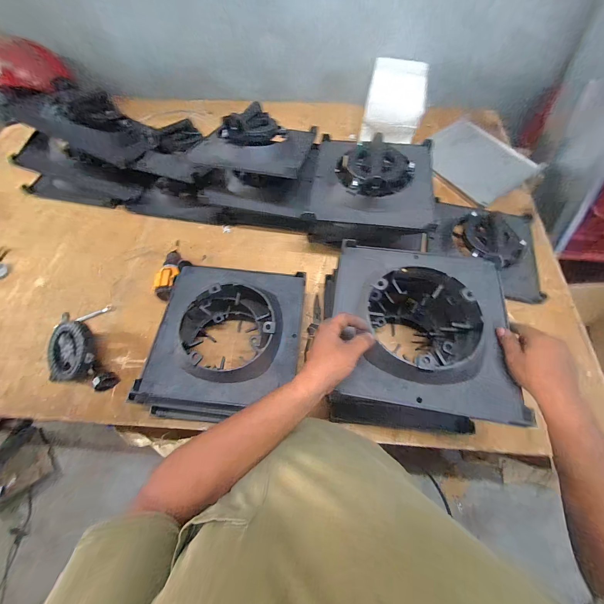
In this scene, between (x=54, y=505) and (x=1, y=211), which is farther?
(x=54, y=505)

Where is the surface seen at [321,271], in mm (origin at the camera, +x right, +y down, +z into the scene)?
(54, -86, 740)

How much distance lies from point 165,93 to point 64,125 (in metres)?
0.57

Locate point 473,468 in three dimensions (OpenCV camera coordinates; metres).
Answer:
(0.756, 0.734, 1.165)

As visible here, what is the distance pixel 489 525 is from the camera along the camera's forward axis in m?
1.11

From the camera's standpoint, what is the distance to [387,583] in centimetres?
17.3

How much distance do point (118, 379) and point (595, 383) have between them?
42.98 inches

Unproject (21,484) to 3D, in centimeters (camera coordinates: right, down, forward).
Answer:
(-116.5, 75.7, 109.2)

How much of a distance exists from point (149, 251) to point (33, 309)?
308 millimetres

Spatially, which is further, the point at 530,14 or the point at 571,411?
the point at 530,14

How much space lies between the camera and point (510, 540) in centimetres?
105.7

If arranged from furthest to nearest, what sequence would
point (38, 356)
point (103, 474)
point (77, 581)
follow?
point (103, 474) > point (38, 356) > point (77, 581)

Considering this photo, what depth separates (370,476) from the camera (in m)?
0.27

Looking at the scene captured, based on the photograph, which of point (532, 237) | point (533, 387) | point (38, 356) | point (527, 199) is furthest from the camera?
point (527, 199)

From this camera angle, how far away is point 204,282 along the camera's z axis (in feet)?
1.97

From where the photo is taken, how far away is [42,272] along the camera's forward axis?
0.72 metres

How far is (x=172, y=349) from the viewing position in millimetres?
525

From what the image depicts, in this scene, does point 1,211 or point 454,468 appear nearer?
point 1,211

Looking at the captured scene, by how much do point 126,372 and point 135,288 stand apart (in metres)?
0.23

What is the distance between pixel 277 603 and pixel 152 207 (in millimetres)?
957

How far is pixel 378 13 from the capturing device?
2.808ft

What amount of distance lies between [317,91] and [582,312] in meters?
1.40

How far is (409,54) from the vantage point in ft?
3.06
